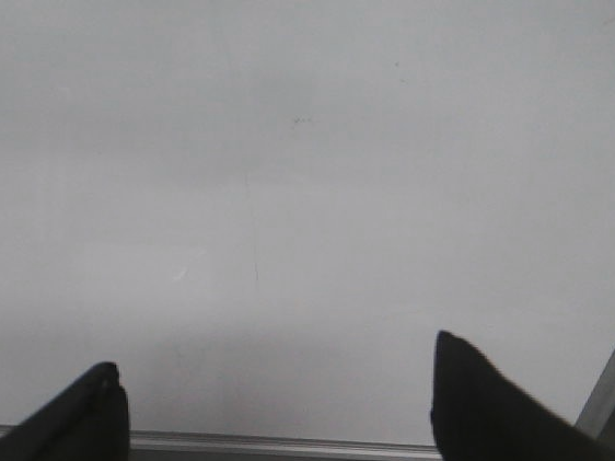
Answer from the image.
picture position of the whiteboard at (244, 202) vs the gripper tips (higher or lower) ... Higher.
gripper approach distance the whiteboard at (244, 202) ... 195 mm.
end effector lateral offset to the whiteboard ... Left by 21 mm.
